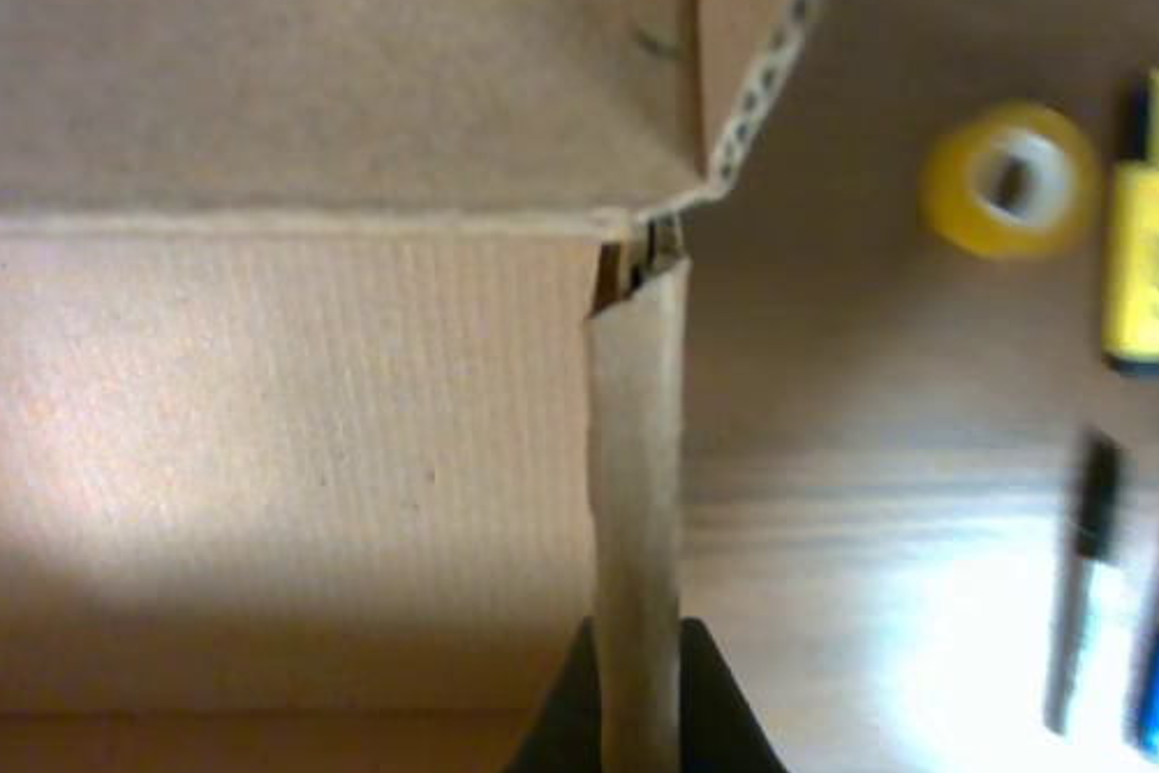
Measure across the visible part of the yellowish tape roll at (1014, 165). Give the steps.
Real size ≈ 5.7 cm
Edges: (1012, 102), (1012, 258)
Size in the image = 258 − 102 = 156 px
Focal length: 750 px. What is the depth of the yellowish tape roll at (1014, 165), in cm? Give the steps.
Depth = focal length × real size / size in the image = 750 × 5.7 / 156 = 27.4 cm
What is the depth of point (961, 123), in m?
0.29
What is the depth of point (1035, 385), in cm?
31.1
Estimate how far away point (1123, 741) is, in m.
0.34
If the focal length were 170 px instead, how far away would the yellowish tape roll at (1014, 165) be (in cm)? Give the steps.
Depth = focal length × real size / size in the image = 170 × 5.7 / 156 = 6.2 cm
